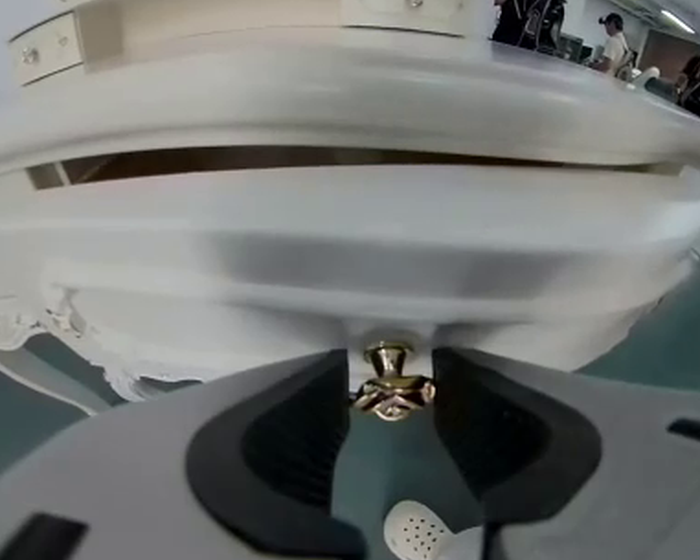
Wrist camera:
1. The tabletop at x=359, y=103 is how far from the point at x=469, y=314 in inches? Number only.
3.1
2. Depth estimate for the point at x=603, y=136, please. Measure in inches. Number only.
3.0
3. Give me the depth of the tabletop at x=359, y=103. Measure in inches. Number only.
3.0
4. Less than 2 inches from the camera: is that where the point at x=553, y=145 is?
no
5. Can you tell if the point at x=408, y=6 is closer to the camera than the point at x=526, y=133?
no
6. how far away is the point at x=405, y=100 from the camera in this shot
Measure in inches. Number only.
2.9
